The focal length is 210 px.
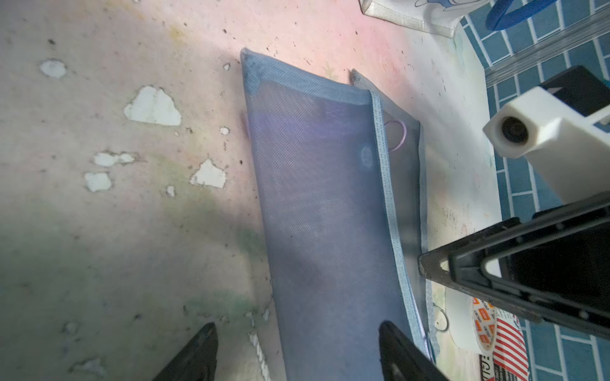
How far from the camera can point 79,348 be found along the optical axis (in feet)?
0.24

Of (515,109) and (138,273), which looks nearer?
(138,273)

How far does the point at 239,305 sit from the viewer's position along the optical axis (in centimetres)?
10.6

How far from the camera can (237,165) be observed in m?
0.12

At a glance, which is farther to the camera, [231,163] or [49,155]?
[231,163]

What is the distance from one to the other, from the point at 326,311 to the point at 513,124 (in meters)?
0.16

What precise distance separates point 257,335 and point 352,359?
2.90 inches

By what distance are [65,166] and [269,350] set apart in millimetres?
115

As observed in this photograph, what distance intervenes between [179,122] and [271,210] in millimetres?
61

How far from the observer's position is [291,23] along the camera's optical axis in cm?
15.1

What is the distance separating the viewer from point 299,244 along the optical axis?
0.421 feet

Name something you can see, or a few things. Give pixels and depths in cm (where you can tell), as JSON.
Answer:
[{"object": "purple ring", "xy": [397, 134]}, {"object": "grey pouch", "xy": [406, 185], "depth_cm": 22.2}, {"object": "pencil pouch", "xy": [323, 214], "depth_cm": 14.0}]

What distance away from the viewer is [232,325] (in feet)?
0.34

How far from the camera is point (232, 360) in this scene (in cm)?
10.1

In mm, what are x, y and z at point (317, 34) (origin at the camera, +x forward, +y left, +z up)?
(168, -15, 125)

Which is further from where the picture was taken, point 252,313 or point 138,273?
point 252,313

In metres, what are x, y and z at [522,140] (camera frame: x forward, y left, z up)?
(0.129, -0.135, 0.036)

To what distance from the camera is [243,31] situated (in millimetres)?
128
